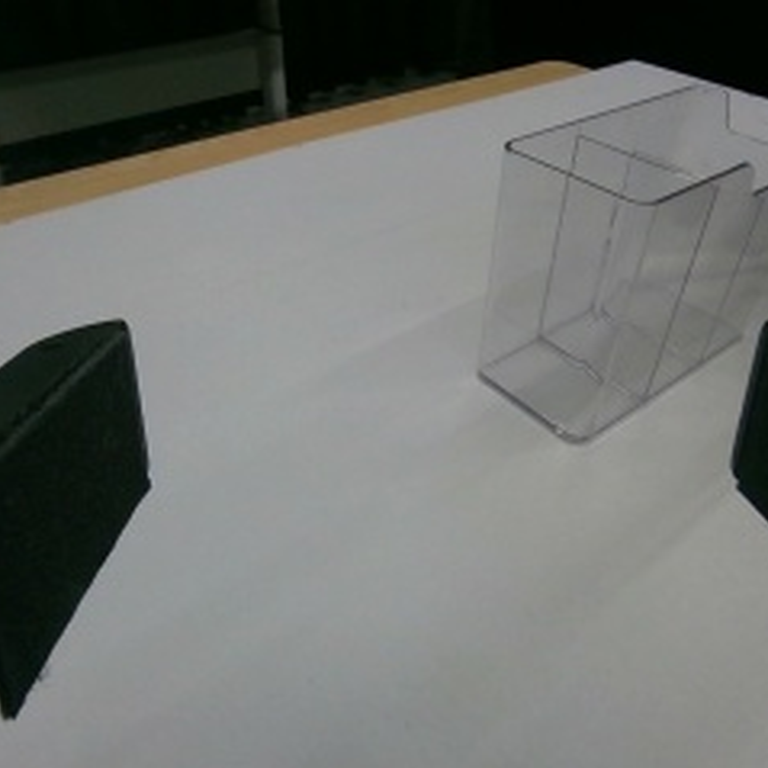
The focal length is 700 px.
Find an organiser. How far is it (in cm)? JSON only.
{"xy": [634, 255], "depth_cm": 22.2}
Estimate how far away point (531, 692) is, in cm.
19.6
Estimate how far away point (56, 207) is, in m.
0.463
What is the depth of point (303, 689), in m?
0.196
